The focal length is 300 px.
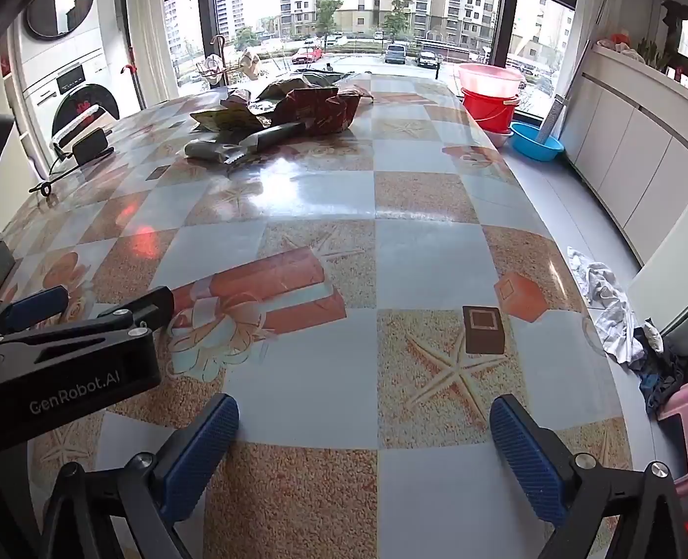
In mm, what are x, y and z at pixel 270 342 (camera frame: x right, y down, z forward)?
(-33, 27, 128)

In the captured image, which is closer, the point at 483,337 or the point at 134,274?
the point at 483,337

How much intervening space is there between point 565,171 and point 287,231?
1.870m

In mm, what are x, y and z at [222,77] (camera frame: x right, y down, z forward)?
(-656, -1093, 1266)

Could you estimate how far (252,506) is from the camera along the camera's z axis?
0.273 feet

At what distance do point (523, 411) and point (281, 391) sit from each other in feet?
0.302

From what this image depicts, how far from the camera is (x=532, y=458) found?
0.065m

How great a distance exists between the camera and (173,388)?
0.114m

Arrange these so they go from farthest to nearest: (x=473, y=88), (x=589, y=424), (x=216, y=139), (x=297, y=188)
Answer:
1. (x=473, y=88)
2. (x=216, y=139)
3. (x=297, y=188)
4. (x=589, y=424)

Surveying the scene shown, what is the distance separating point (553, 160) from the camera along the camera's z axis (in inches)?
55.99

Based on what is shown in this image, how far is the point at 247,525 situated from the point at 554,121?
2006mm

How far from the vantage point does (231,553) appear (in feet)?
0.230

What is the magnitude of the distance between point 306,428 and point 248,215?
0.136 m

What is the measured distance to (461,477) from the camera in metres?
0.086

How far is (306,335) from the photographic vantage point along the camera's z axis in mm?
130

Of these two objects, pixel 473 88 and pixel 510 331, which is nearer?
pixel 510 331

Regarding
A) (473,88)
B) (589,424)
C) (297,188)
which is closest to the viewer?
(589,424)

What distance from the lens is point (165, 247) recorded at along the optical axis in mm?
174

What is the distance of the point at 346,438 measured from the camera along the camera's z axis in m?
0.101

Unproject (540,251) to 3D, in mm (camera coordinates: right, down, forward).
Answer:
(121, -20, 160)

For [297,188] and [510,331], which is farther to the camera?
[297,188]

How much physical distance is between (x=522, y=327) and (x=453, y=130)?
23.6 cm

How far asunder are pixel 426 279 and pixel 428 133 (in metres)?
0.192
